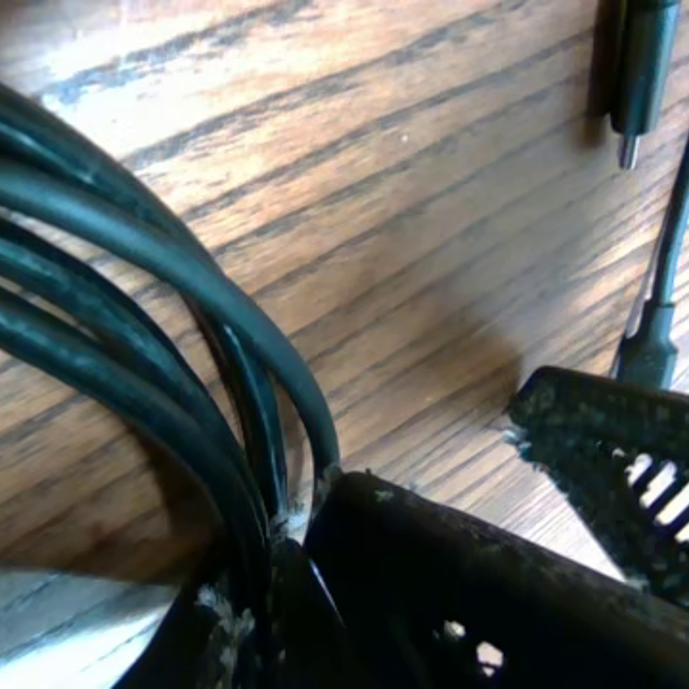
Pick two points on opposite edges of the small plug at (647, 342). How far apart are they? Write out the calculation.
Actual size ≈ 1.4 cm
Opposite edges: (624, 338), (677, 349)
Size in pixels = √((677 − 624)² + (349 − 338)²) = 54 px
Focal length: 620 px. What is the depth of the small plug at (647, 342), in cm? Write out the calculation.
Depth = focal length × actual size / size in pixels = 620 × 1.4 / 54 = 16.1 cm
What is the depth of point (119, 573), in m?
0.08
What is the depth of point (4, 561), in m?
0.07
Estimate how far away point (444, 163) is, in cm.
8.9
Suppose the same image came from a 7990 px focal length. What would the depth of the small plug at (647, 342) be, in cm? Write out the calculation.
Depth = focal length × actual size / size in pixels = 7990 × 1.4 / 54 = 207.1 cm
